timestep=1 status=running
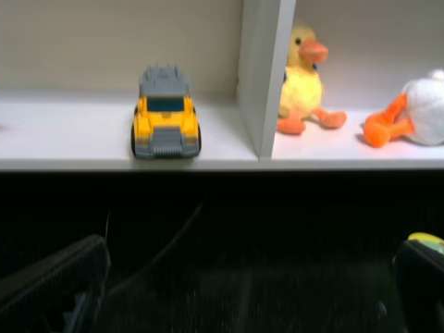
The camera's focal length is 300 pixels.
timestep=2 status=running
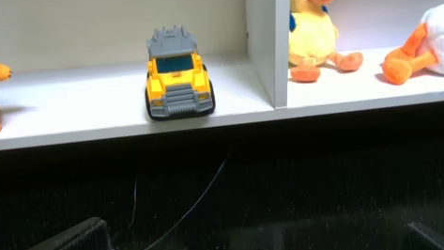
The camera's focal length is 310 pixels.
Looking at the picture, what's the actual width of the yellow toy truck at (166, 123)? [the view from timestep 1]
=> about 2.2 inches
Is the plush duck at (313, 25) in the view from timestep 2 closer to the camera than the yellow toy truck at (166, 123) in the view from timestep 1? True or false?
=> false
